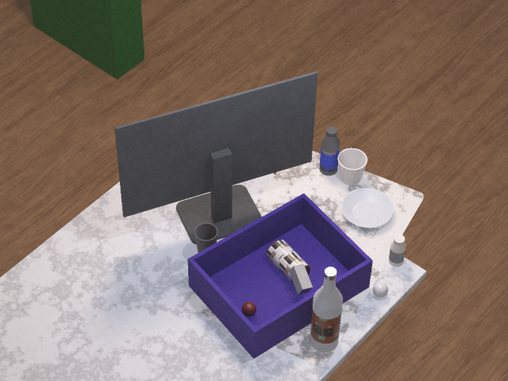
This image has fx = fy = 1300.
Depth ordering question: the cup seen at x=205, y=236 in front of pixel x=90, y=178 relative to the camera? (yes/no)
Yes

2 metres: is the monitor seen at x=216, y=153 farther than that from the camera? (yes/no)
Yes

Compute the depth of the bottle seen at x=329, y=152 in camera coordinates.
3.80 metres

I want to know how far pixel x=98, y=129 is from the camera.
5.29 metres

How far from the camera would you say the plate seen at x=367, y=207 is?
3.79 metres

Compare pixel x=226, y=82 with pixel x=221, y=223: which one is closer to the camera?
Pixel x=221, y=223

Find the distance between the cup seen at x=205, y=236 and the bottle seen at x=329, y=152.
0.46 metres

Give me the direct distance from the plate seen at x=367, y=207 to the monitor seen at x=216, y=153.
0.52 metres

